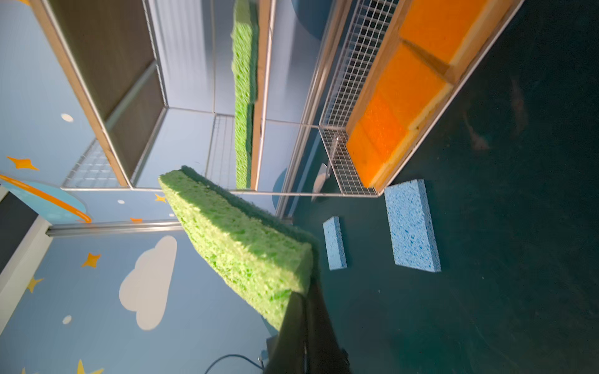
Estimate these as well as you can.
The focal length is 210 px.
### quick q: the surface at (64, 210) under 50 centimetres from the cam? Reply YES or NO.
NO.

### How much distance separates the camera from the surface at (403, 80)? Use a full sentence.
In this image, the depth of the surface at (403, 80) is roughly 30.9 centimetres.

### What distance separates the surface at (448, 257) from the camera? Use a full sentence.
The distance from the camera to the surface at (448, 257) comes out to 27.9 centimetres.

### Which object has the greater depth, the surface at (139, 167) or the surface at (517, 316)? Use a full sentence.
Given the surface at (139, 167) and the surface at (517, 316), the farther one from the lens is the surface at (139, 167).

### How far from the camera would you say the surface at (217, 339) is? Use a full sentence.
The distance from the camera to the surface at (217, 339) comes out to 73.5 centimetres.

### How far is the surface at (303, 35) from me, looking through this camera? Use a full sentence.
The surface at (303, 35) has a depth from the camera of 48.9 centimetres.

